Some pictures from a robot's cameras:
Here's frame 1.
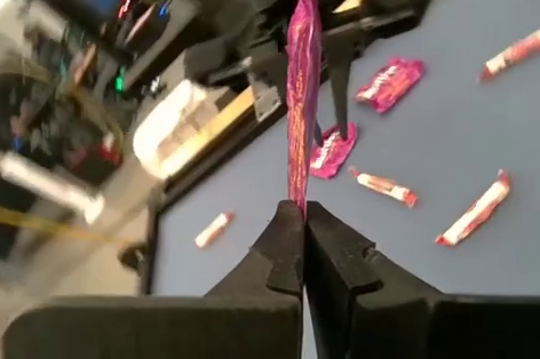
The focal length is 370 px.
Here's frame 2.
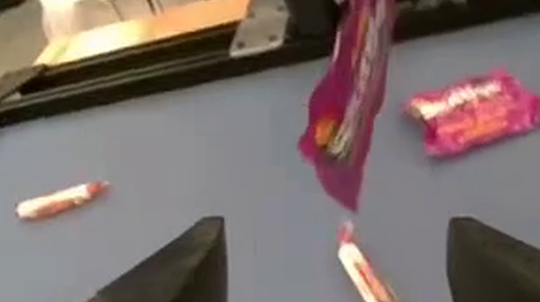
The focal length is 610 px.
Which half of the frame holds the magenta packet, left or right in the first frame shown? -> right
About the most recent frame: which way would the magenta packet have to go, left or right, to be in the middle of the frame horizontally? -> left
